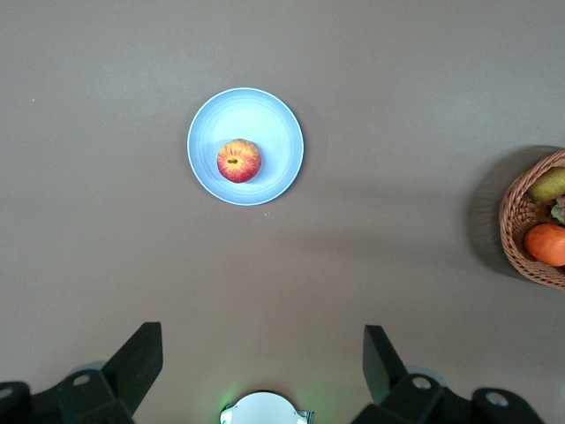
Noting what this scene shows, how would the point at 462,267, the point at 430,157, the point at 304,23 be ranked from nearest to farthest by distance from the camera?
the point at 304,23
the point at 430,157
the point at 462,267

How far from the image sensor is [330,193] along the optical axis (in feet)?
2.057

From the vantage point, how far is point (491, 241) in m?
0.646

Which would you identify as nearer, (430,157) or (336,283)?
(430,157)

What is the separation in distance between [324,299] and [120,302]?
16.09 inches

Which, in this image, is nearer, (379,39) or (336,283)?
(379,39)

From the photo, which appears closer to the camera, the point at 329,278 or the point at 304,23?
the point at 304,23

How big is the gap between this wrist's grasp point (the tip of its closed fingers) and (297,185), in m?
0.476

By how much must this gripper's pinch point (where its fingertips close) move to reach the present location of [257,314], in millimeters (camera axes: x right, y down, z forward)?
(-46, 135, 521)

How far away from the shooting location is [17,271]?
0.670 metres

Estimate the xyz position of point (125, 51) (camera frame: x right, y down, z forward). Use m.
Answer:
(-0.270, -0.278, 0.574)

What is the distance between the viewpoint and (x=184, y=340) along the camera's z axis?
70.2 centimetres

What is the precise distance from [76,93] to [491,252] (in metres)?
0.812

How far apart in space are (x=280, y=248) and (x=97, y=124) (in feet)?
1.301

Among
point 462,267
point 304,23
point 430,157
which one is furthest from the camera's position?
point 462,267

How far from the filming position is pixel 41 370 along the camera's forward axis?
72.3 cm

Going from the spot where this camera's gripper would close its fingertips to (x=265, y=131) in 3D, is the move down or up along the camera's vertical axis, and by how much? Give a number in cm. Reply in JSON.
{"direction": "up", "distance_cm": 20.9}

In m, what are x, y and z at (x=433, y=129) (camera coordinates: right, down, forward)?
(0.260, -0.152, 0.599)

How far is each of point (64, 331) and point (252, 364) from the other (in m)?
0.394

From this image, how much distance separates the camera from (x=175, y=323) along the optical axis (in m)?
0.693

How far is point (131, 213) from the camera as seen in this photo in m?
0.640

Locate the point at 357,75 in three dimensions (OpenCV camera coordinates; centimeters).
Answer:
(12.2, -23.8, 57.9)

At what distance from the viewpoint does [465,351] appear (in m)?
0.700

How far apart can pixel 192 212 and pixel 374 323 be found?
422 millimetres

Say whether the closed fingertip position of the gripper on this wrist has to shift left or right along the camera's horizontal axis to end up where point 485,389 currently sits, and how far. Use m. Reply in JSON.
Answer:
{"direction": "right", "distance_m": 0.070}

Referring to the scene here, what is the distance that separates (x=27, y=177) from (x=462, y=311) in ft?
2.859

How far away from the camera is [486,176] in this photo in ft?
2.023
